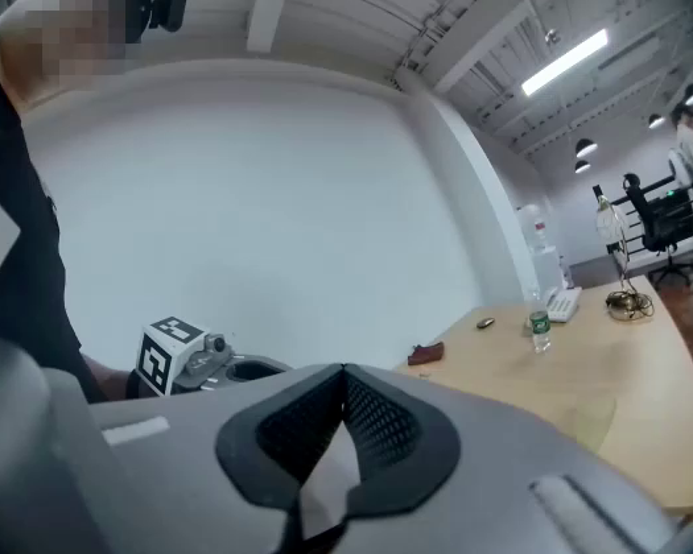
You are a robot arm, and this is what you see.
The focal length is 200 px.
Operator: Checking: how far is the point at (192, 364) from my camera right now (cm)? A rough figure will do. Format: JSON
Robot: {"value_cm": 17}
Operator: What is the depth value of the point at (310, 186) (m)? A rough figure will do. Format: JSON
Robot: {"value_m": 0.89}
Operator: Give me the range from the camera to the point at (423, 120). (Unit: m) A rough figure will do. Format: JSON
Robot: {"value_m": 1.36}
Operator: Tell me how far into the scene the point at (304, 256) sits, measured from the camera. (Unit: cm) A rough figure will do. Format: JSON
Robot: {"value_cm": 81}
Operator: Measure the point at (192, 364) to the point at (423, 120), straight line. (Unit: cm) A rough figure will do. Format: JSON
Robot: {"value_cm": 203}
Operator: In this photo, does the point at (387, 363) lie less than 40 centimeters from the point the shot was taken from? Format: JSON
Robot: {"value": false}
